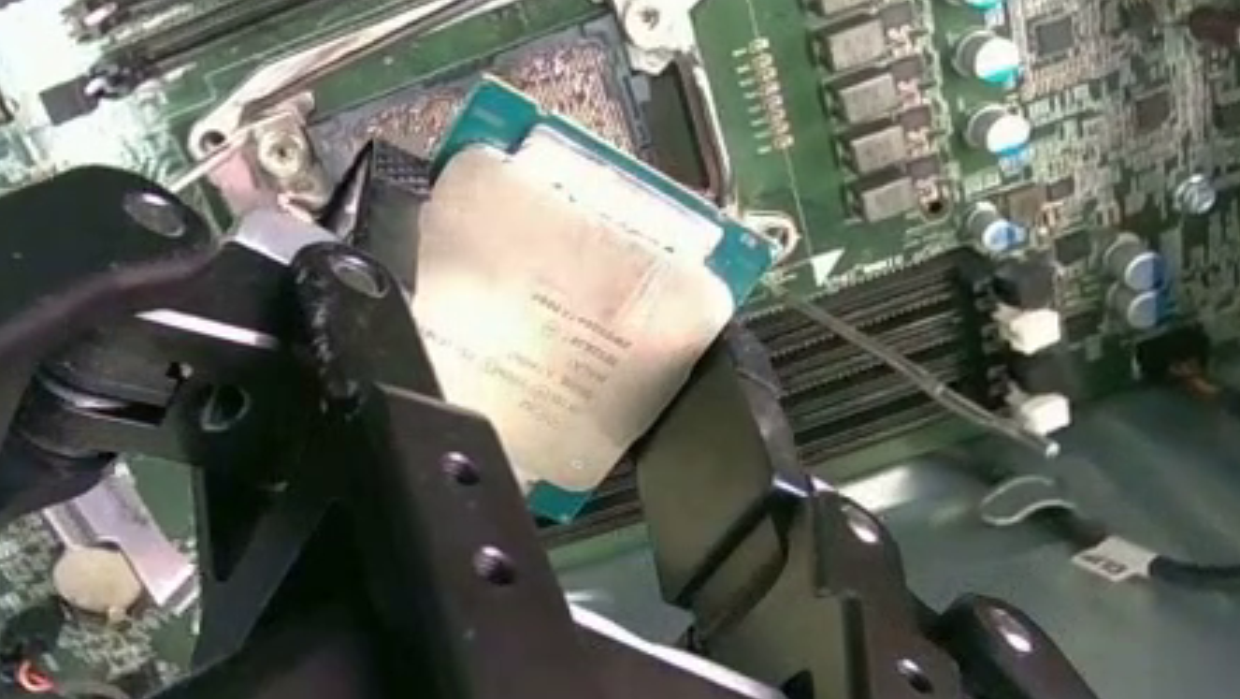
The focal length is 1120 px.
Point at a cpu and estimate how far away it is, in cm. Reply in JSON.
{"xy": [576, 321], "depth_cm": 14.8}
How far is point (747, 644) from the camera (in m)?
0.115
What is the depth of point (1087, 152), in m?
0.216
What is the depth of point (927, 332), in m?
0.230
